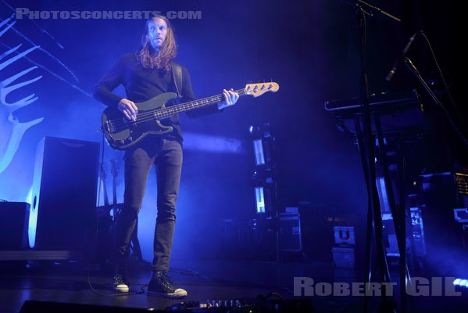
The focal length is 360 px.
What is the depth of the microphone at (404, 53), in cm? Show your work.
Edges: (417, 31), (387, 80)
Real size across the view ~ 36.6 cm
Size in pixels = sqrt((417 - 387)**2 + (80 - 31)**2) = 57 px
Depth = focal length * real size / size in pixels = 360 * 36.6 / 57 = 231.2 cm
